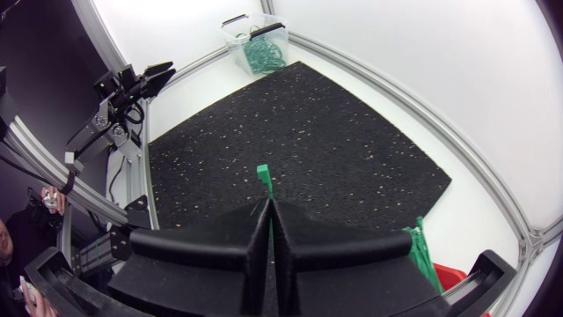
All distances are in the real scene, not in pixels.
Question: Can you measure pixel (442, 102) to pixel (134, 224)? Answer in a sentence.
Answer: I get 761 mm.

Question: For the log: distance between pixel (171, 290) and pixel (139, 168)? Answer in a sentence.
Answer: It comes to 577 mm.

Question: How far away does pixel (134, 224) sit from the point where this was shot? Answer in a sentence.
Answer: The camera is 317 mm from pixel (134, 224).

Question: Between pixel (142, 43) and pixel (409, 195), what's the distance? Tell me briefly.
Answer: Around 1042 mm, point to point.

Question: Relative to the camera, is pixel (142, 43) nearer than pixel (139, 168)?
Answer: no

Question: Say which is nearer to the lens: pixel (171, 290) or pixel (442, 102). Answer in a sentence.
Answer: It's pixel (171, 290).

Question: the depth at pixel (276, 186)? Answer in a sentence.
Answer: It's 391 mm away.

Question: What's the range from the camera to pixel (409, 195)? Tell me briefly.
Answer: 312 mm or so.

